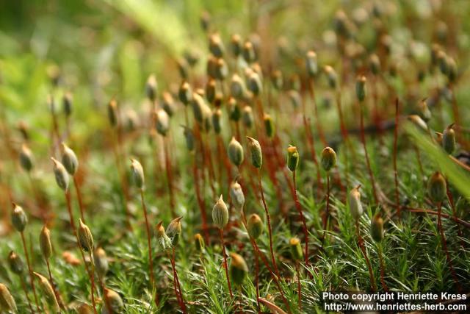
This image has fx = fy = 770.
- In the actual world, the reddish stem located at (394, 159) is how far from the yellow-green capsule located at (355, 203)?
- 32 millimetres
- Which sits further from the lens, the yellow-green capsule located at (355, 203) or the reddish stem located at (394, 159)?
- the reddish stem
